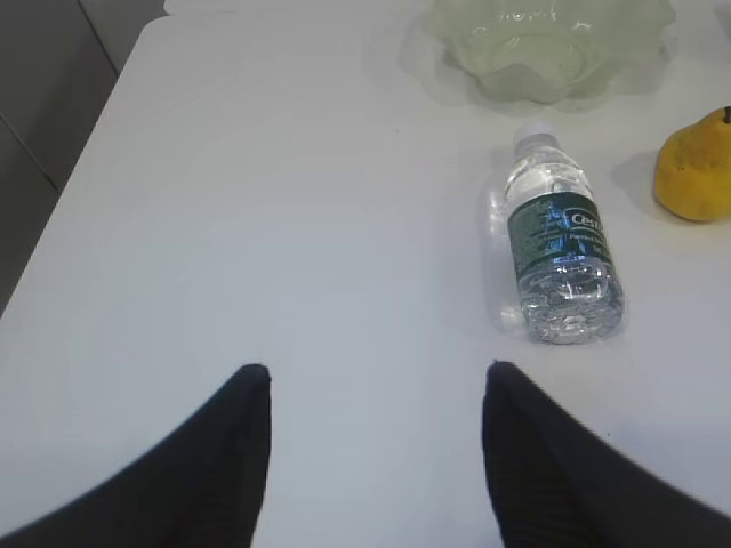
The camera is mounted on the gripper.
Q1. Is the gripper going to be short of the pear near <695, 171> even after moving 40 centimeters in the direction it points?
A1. No

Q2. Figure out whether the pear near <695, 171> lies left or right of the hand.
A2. right

